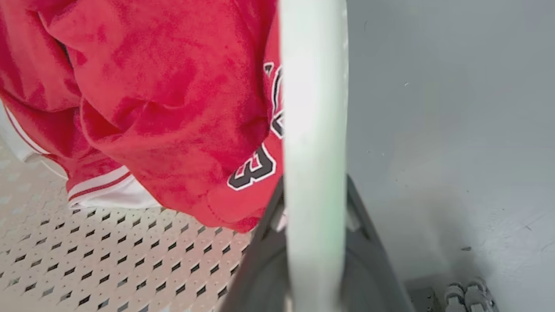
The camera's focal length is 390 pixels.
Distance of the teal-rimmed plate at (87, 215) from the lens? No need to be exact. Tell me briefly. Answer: I can't spot any teal-rimmed plate.
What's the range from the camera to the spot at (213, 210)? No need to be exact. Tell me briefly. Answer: Its depth is about 0.22 metres.
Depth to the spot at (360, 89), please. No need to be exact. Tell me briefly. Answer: It's 0.44 metres away.
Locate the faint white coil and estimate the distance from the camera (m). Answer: I can't find the faint white coil in this picture.
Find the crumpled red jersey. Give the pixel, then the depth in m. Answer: (147, 61), 0.20 metres
